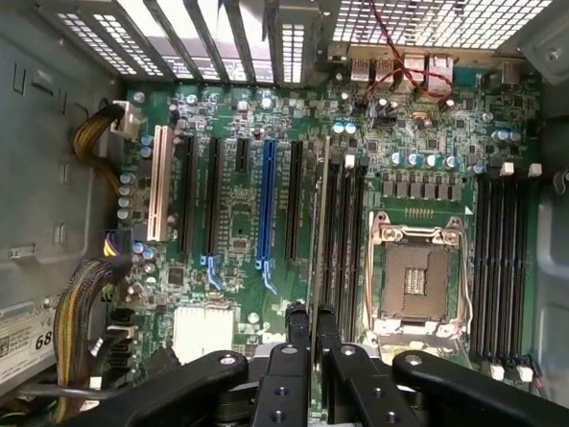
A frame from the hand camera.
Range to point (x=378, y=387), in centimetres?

8.8 cm or so.

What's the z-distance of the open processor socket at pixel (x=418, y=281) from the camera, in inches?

It's 11.3 in away.

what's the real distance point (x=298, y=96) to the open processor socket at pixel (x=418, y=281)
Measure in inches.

Roughly 6.6 in.

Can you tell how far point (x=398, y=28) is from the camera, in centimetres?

About 23.5 cm.

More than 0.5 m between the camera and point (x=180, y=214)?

no

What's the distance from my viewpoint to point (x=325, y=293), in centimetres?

Around 28.5 cm.

